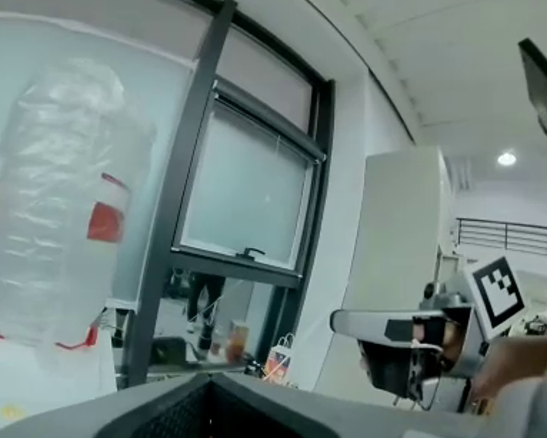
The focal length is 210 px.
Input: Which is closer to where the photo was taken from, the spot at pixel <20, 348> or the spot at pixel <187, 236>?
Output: spot at pixel <20, 348>
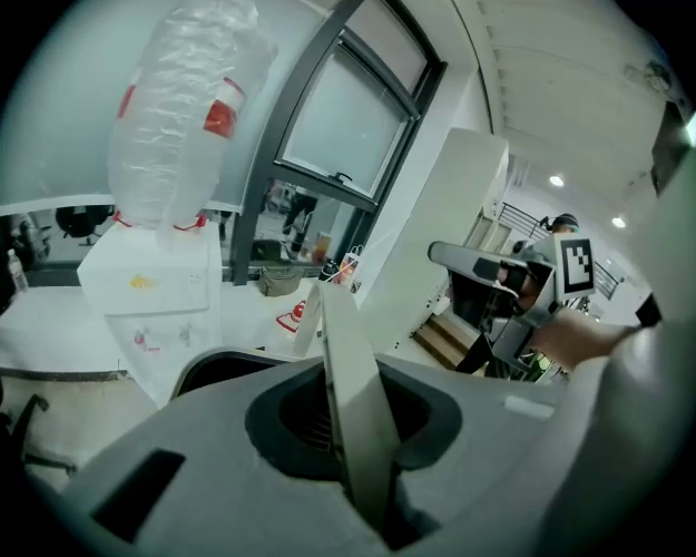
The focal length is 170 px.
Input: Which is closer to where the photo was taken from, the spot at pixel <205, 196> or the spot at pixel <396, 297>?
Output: spot at pixel <205, 196>
